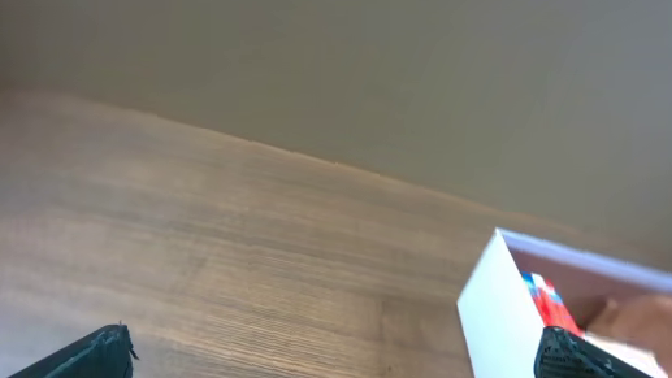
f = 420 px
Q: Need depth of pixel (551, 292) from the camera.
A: approx. 0.345 meters
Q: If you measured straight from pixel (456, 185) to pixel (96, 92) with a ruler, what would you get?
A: approx. 0.541 meters
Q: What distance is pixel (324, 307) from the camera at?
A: approx. 0.362 meters
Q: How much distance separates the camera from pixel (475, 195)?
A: approx. 0.645 meters
